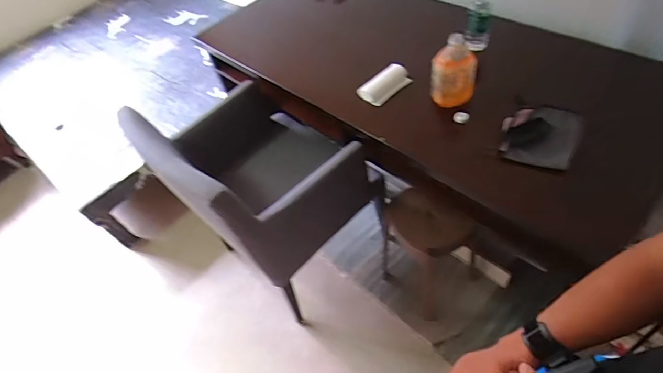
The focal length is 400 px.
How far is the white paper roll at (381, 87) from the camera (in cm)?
121.4
